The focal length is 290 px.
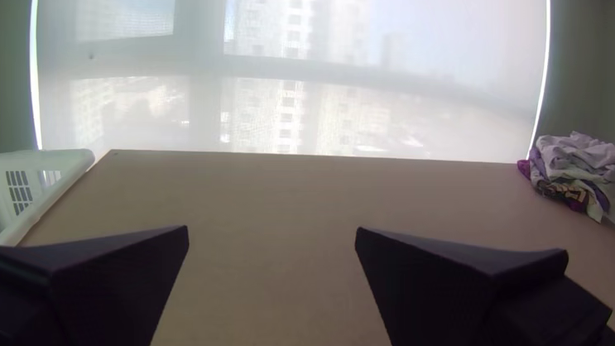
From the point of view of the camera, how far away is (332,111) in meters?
0.726

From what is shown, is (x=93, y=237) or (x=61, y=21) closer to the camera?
(x=93, y=237)

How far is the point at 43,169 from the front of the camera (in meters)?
0.399

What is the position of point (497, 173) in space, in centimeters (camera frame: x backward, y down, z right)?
(-63.5, 0.6, 50.7)

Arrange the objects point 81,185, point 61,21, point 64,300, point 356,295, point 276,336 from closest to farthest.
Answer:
point 64,300
point 276,336
point 356,295
point 81,185
point 61,21

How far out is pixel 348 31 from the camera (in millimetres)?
647

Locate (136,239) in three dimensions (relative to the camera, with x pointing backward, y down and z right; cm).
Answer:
(-6.7, 1.9, -4.7)

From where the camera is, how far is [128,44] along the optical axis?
0.556m

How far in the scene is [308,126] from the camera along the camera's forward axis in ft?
2.397

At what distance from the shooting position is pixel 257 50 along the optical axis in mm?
630

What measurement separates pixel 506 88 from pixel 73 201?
3.944 ft

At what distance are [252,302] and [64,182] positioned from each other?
34.1 cm

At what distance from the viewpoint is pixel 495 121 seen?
0.844 metres

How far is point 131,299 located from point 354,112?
2.377 ft

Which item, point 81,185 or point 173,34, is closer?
point 81,185

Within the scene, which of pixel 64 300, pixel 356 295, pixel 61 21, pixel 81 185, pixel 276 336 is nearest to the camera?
pixel 64 300

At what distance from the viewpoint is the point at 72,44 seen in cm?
51.5

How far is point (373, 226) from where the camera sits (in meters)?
0.365

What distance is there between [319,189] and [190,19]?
503 mm

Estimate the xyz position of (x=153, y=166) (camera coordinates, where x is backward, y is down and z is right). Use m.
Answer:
(-0.441, -0.009, -0.263)

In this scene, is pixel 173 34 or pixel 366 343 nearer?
pixel 366 343

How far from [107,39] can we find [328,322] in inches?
30.36

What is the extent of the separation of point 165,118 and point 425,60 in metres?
0.722
